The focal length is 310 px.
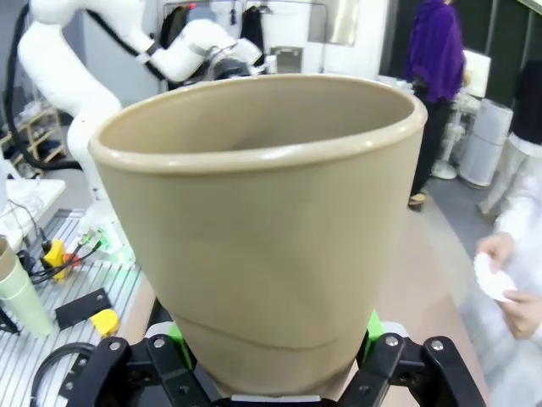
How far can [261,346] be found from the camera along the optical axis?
0.076 m

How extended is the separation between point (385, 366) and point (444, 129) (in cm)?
225.5

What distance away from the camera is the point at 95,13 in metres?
0.526

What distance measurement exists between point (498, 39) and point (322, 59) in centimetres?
273.7

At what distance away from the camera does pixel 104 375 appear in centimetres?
7.5

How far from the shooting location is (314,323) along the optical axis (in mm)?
72

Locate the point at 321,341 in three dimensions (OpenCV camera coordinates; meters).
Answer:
(0.012, 0.035, 0.078)

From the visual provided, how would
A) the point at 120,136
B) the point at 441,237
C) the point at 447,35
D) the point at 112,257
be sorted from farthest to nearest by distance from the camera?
1. the point at 441,237
2. the point at 447,35
3. the point at 112,257
4. the point at 120,136

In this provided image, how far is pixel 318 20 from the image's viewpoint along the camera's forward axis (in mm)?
3314

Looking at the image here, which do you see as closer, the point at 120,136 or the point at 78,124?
the point at 120,136

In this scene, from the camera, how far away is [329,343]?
8.1 centimetres

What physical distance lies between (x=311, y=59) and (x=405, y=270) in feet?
12.120

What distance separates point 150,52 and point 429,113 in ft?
6.131

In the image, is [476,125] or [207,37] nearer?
[207,37]

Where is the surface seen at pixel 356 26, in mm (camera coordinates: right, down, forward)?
(1036, -2387, 3384)

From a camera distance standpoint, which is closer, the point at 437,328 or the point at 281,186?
the point at 281,186

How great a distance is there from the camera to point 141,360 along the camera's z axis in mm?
89

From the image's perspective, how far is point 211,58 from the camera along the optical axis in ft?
2.178

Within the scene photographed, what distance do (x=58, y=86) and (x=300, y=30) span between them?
11.805 feet

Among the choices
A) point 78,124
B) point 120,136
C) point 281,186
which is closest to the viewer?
point 281,186

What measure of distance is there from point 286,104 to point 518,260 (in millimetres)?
585

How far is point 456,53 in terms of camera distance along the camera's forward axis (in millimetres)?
1530

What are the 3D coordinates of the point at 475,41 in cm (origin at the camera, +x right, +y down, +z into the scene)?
(279.6, -238.8, 318.0)
